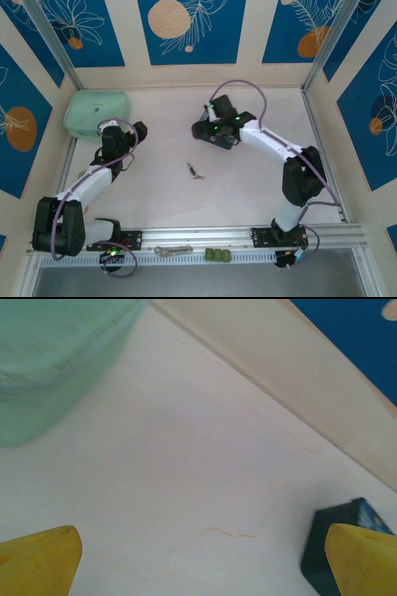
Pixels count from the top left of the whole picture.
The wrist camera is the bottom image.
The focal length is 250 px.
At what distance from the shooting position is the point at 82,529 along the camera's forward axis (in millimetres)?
203

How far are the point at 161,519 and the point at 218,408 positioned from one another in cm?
19.4

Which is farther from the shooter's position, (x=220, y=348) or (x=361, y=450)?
(x=361, y=450)

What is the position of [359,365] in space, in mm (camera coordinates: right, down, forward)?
(292, -149, 437)

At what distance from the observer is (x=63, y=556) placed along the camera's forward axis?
0.09 metres

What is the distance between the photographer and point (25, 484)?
7.61 inches

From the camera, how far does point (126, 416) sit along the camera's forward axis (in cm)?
27.3

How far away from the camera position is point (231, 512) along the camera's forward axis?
302mm

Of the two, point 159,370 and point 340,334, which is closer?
point 159,370

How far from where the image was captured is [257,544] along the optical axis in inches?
11.97

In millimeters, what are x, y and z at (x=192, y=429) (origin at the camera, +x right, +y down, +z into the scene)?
(-8, -24, 322)

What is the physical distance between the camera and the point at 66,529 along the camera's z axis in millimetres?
87

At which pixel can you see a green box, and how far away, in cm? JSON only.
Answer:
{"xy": [49, 361], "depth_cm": 14.7}

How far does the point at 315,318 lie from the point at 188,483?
33.7 centimetres

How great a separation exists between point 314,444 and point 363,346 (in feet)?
0.64

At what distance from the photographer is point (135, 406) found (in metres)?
0.28

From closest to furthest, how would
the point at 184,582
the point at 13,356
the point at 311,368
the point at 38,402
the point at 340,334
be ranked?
1. the point at 13,356
2. the point at 38,402
3. the point at 184,582
4. the point at 340,334
5. the point at 311,368

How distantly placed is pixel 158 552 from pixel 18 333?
0.20 m
